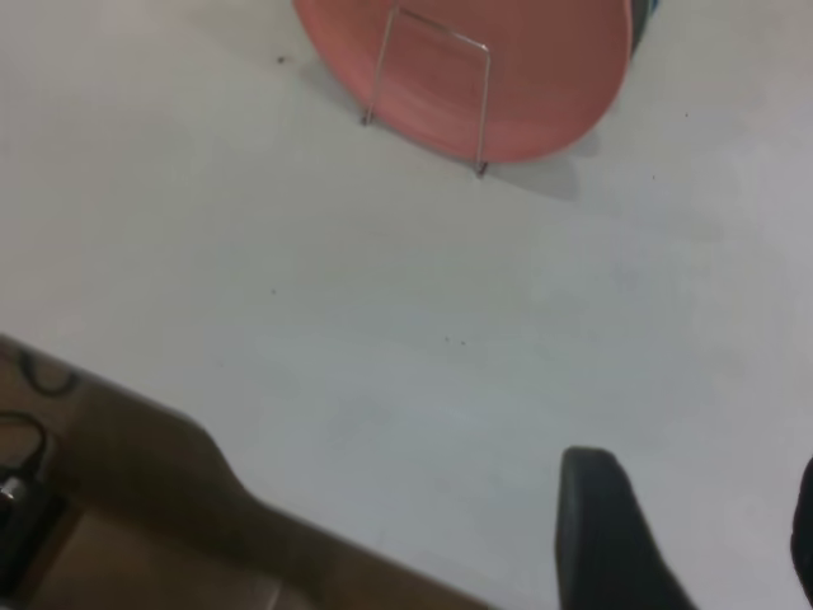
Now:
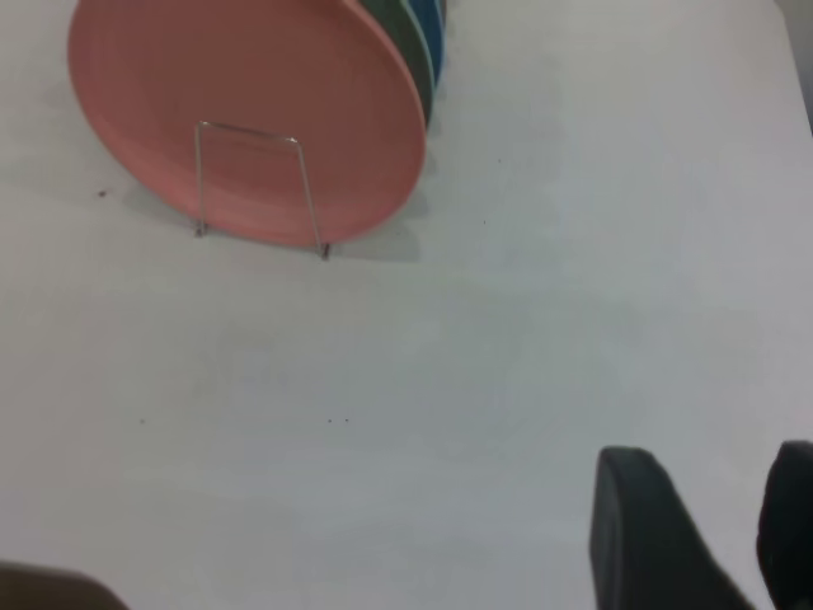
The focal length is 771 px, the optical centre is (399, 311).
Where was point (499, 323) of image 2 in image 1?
[642, 287]
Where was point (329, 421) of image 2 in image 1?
[445, 339]
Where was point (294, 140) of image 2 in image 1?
[485, 48]
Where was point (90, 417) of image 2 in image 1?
[226, 274]
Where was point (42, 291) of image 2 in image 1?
[207, 143]
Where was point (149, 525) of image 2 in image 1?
[256, 389]
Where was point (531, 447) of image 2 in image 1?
[640, 421]
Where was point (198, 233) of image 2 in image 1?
[363, 121]
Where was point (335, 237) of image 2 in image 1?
[497, 157]
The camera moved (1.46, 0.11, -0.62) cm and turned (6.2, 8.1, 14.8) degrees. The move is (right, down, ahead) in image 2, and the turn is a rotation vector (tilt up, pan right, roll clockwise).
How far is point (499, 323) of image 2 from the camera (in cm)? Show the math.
In image 1: (642, 287)
Lens distortion: small
With the camera's turn undone = (642, 287) rotated by (-6.2, -8.1, -14.8) degrees = (524, 324)
Disparity in x = 524 - 499 = 25 px
Pixels from centre = 524 - 399 = 125 px
Depth = (focal length * move right - pixels from centre * move ahead) / disparity = (771 * 1.46 - 125 * (-0.62)) / 25 = (1125.66 - (-77.5)) / 25 = 1203.16 / 25 = 48.1 cm
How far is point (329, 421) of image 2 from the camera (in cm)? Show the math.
In image 1: (445, 339)
Lens distortion: small
With the camera's turn undone = (445, 339) rotated by (-6.2, -8.1, -14.8) degrees = (353, 424)
Disparity in x = 353 - 329 = 24 px
Pixels from centre = 353 - 399 = -46 px
Depth = (focal length * move right - pixels from centre * move ahead) / disparity = (771 * 1.46 - (-46) * (-0.62)) / 24 = (1125.66 - 28.52) / 24 = 1097.14 / 24 = 45.7 cm
